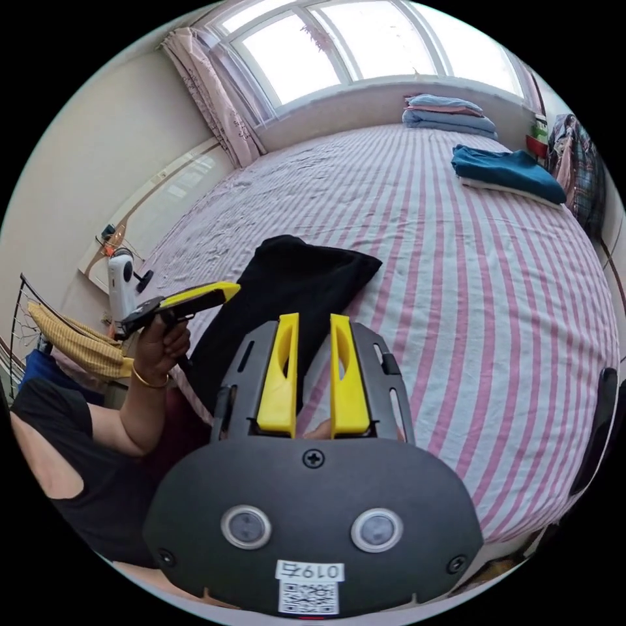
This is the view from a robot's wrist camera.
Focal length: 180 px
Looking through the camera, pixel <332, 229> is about 19.5 inches away.
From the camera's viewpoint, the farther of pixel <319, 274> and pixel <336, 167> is pixel <336, 167>.
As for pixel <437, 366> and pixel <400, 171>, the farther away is pixel <400, 171>.
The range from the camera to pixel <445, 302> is 10.6 inches.
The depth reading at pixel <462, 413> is 7.1 inches.
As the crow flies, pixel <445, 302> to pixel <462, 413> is 7.2 inches.
